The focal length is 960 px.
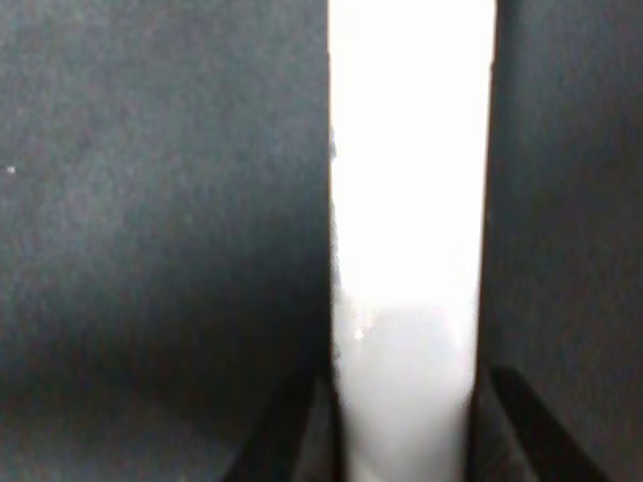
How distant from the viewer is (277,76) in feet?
0.347

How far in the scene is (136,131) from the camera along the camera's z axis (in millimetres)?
107

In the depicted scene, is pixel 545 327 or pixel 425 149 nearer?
pixel 425 149

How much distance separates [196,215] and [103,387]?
0.025 meters

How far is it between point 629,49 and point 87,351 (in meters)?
0.072

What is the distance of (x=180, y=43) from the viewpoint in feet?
0.342

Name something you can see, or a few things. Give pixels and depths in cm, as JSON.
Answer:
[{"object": "pen", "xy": [409, 143], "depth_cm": 9.7}]

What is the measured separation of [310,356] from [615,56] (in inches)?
1.99

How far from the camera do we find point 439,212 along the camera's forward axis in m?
0.100

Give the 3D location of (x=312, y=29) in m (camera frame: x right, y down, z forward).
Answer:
(-0.001, -0.023, 0.104)

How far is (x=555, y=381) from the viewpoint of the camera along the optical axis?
121 mm

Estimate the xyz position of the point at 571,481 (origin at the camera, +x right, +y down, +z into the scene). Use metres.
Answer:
(0.024, 0.023, 0.092)

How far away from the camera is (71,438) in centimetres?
12.1

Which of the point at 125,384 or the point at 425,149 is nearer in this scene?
the point at 425,149

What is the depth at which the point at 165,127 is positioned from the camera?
10.7 centimetres

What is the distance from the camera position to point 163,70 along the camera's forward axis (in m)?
0.105

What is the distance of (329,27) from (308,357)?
0.040 metres
